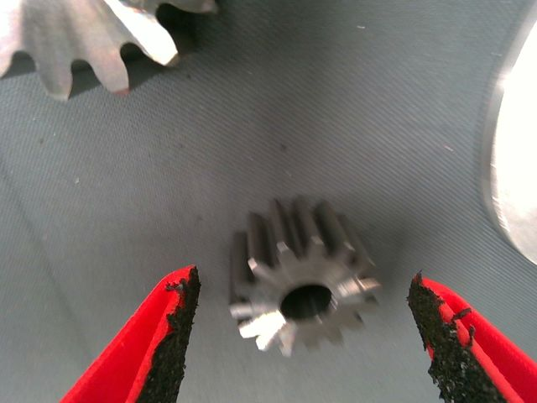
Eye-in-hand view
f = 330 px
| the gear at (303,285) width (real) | 3.8cm |
